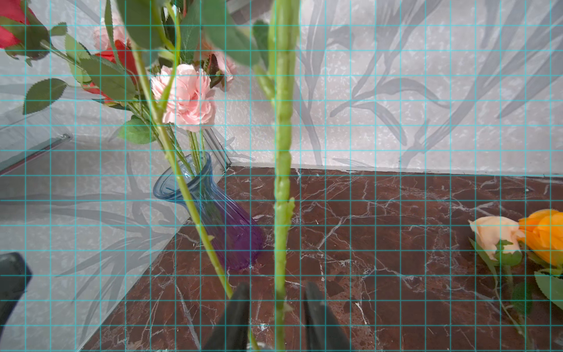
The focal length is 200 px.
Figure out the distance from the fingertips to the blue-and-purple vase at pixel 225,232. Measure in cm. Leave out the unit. 28
